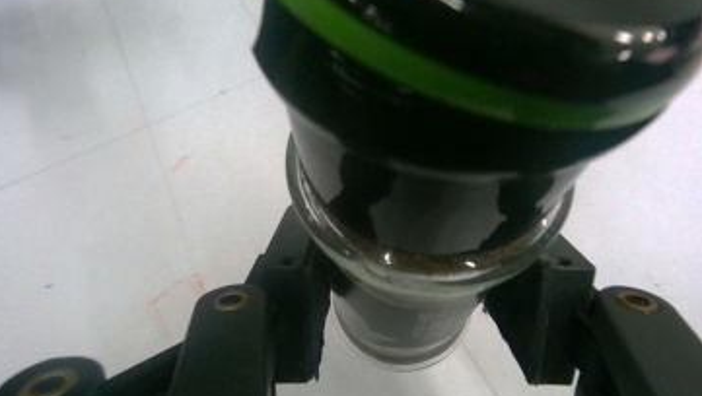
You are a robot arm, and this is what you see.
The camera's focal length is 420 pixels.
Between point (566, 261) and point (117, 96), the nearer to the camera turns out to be point (566, 261).
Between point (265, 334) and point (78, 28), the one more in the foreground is point (265, 334).
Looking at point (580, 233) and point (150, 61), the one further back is point (150, 61).
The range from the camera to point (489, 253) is 2.6 inches.
